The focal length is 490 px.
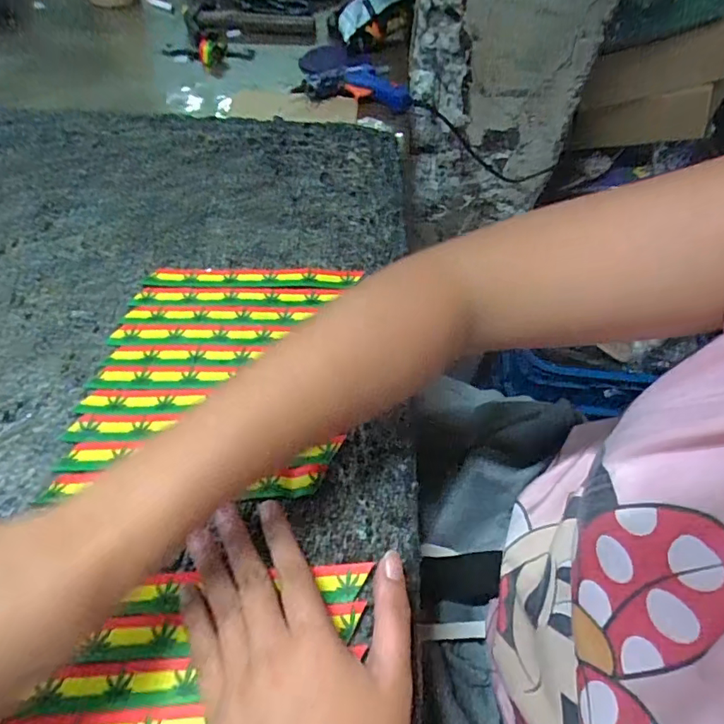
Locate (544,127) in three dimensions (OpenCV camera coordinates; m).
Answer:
(0.240, -0.307, 0.630)

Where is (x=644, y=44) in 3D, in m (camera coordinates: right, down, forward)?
(0.353, -0.397, 0.594)

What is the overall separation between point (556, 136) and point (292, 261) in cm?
42.9

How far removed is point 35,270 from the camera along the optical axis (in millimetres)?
418

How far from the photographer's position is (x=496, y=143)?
0.65 m

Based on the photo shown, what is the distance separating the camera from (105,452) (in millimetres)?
323

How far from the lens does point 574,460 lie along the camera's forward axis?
389mm

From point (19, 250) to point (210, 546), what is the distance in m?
0.33

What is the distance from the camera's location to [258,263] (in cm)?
43.1

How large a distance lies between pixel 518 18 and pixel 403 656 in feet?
2.16

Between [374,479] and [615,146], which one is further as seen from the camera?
[615,146]

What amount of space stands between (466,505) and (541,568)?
10.1 cm

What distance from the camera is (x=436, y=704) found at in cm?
36.8

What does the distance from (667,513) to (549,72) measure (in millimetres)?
552

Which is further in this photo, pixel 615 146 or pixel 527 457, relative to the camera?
pixel 615 146

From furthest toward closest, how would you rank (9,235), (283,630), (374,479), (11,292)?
1. (9,235)
2. (11,292)
3. (374,479)
4. (283,630)

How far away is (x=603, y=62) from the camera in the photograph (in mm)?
587

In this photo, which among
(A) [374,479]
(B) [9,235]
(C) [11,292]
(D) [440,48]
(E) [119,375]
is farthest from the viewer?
(D) [440,48]

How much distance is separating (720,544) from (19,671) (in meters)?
0.26

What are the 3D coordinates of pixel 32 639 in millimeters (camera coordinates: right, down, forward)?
(-116, 98, 181)

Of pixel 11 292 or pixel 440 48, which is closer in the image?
pixel 11 292

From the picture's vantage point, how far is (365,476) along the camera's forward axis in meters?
0.33

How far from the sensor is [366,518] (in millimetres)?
309
